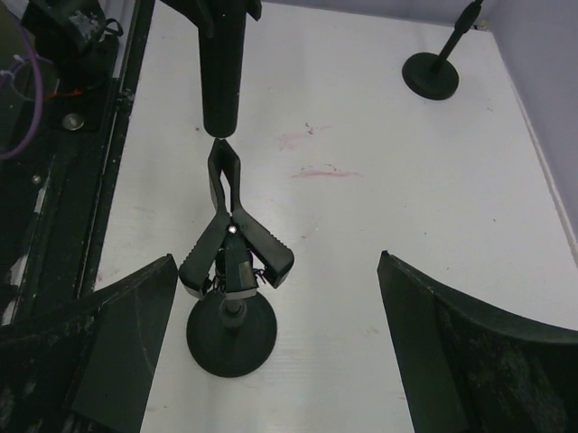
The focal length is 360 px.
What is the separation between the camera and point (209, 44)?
0.960 ft

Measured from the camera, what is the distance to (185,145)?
0.536 metres

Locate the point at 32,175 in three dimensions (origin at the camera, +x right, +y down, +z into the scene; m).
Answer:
(-0.354, -0.059, 0.479)

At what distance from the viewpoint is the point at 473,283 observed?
51.2 centimetres

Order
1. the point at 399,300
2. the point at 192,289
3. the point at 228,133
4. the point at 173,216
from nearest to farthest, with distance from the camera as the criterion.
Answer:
the point at 399,300, the point at 192,289, the point at 228,133, the point at 173,216

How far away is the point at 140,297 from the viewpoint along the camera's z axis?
4.47 inches

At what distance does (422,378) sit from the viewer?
0.103 metres

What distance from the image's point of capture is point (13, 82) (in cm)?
53.3

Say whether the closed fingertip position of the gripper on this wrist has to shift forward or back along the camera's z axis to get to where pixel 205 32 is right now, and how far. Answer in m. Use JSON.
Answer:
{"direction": "forward", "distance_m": 0.118}

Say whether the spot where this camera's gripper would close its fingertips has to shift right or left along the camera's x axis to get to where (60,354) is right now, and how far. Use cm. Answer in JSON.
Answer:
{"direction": "left", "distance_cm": 4.3}

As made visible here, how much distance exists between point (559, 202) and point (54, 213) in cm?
78.2

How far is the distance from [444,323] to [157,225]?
1.471 feet

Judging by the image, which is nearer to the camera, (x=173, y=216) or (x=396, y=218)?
(x=173, y=216)

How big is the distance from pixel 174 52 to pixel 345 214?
1.330 feet

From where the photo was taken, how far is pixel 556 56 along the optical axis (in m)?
0.626

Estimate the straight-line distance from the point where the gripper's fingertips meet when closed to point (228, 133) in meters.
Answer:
0.285

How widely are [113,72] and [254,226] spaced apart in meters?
0.547

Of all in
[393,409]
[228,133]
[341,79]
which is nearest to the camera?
[228,133]

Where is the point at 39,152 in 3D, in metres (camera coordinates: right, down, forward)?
(-0.356, -0.094, 0.494)

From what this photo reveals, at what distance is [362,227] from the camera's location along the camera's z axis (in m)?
0.523

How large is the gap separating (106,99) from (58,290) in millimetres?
296

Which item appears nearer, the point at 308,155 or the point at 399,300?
the point at 399,300

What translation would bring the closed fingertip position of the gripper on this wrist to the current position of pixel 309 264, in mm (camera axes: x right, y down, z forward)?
(31, 44, 339)

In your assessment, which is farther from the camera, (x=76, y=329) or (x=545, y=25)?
(x=545, y=25)

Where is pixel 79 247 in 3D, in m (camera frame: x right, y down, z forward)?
(-0.272, 0.038, 0.453)

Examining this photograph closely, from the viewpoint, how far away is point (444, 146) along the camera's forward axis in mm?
610

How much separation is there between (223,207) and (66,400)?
0.105 m
